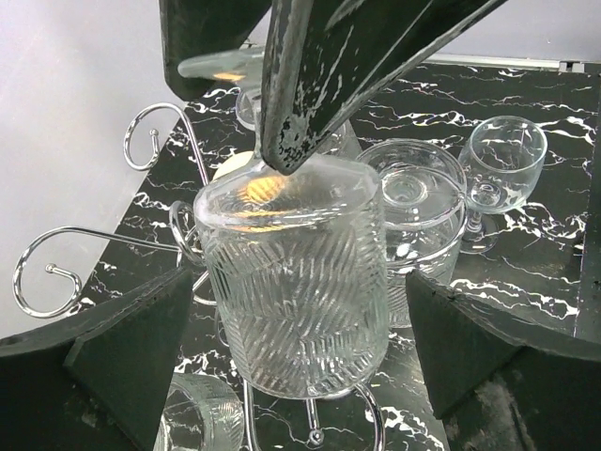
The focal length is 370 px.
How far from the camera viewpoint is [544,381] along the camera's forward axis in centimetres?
6.4

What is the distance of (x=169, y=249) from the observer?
0.589 m

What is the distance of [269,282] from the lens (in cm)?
11.4

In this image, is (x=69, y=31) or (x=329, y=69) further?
(x=69, y=31)

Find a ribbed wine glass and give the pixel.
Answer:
(297,282)

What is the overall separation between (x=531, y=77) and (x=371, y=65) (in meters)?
0.628

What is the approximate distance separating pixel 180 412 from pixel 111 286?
0.491 meters

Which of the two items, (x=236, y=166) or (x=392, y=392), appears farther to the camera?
(x=236, y=166)

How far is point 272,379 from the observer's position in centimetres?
13.0

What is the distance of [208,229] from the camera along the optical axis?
0.382 feet

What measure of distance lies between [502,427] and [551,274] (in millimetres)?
465

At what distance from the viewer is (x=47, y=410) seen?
65mm

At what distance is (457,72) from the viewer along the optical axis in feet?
2.029

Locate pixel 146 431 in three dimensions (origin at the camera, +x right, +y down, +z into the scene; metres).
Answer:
(-0.045, 0.059, 0.106)

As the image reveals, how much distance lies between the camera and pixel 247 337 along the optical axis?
12.4cm

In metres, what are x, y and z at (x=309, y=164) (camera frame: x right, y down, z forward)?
(0.003, -0.022, 0.124)

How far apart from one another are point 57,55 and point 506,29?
69.1 centimetres

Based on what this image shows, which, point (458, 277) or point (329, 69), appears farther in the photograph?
point (458, 277)
